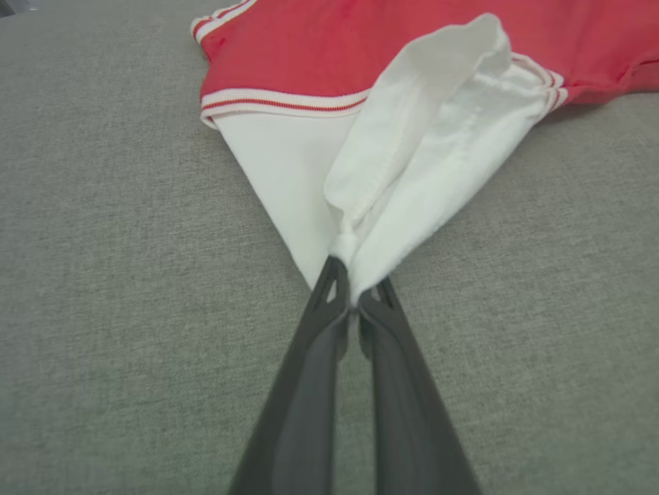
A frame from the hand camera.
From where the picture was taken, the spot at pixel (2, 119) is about 18.1 cm away.
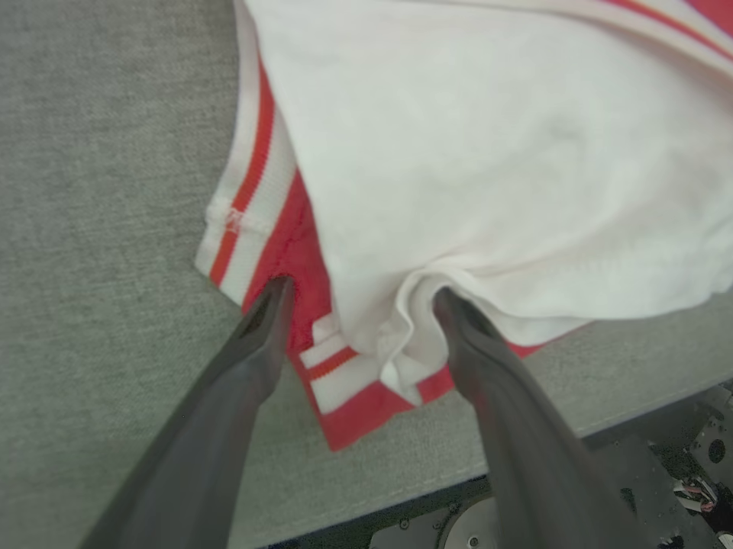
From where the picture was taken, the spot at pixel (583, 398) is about 13.6 cm away.
